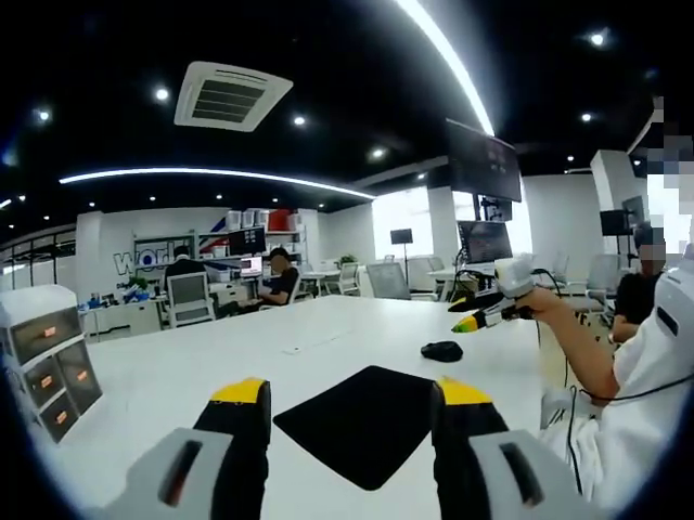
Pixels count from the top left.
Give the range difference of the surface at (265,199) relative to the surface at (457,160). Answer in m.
Roughly 4.53 m farther from the camera.
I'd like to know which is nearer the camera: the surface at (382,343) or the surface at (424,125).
The surface at (382,343), it seems.
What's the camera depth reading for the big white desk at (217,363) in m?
About 0.49 m from the camera.
